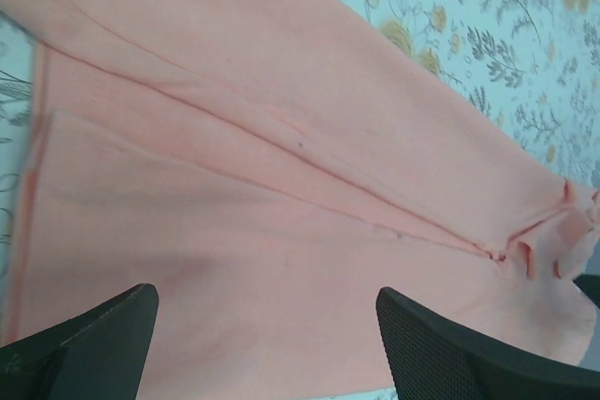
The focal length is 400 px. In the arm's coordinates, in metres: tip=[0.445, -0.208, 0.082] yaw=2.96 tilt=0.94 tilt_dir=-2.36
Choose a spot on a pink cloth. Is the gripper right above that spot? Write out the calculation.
Pink cloth: pixel (308, 174)
Spot straight below the gripper: (187, 266)
Gap right in the picture ~ 0.078 m
Gap up in the picture ~ 0.047 m
Picture right, in the arm's axes = (cos(yaw), sin(yaw)) = (cos(2.96), sin(2.96)) = (-0.984, 0.181)
Picture up, in the arm's axes = (-sin(yaw), cos(yaw)) = (-0.181, -0.984)
Move = gap right * picture right + gap up * picture up = 0.078 * (-0.984, 0.181) + 0.047 * (-0.181, -0.984) = (-0.085, -0.032) m
Goal = tip + move = (0.445, -0.208) + (-0.085, -0.032) = (0.360, -0.240) m
Distance to move = sqrt((-0.085)**2 + (-0.032)**2) = 0.091 m
Lined up (within 0.02 m)? 0.091 >= 0.02, so no
